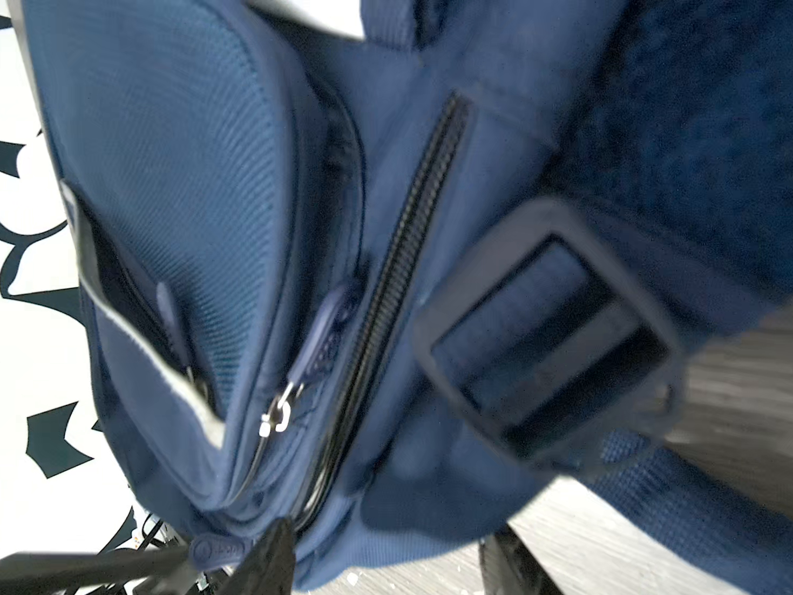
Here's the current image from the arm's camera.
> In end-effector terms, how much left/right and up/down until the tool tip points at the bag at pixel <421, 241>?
right 0.6 cm; up 7.1 cm
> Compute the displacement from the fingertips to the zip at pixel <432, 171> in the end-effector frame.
right 0.8 cm; up 8.2 cm; forward 0.4 cm
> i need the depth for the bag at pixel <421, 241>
6.5 cm
